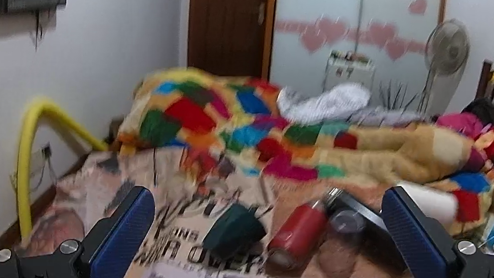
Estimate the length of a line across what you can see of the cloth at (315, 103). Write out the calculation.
True size: about 40.9 cm
Edge pixels: (277, 106), (369, 100)
Size in pixels = sqrt((369 - 277)^2 + (106 - 100)^2) = 92 px
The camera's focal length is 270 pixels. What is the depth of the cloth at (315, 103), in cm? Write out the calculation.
Distance = focal length * true size / size in pixels = 270 * 40.9 / 92 = 120.0 cm
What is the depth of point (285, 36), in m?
2.238
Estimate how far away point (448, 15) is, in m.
1.944
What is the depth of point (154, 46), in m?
2.284
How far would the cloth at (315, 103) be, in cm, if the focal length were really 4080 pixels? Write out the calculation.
Distance = focal length * true size / size in pixels = 4080 * 40.9 / 92 = 1813.8 cm
